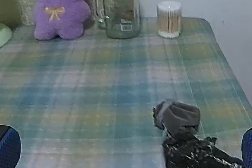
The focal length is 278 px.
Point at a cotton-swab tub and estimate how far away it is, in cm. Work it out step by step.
Position in the image: (170, 20)
Endpoints: (169, 1), (169, 38)
Size in the image = 38 - 1 = 37 px
Physical size ≈ 8.3 cm
Depth = focal length * physical size / size in the image = 278 * 8.3 / 37 = 62.4 cm
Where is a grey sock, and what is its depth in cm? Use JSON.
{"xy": [178, 116], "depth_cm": 34.3}
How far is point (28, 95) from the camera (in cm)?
45.3
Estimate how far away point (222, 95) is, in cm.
42.3
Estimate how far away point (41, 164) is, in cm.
32.0
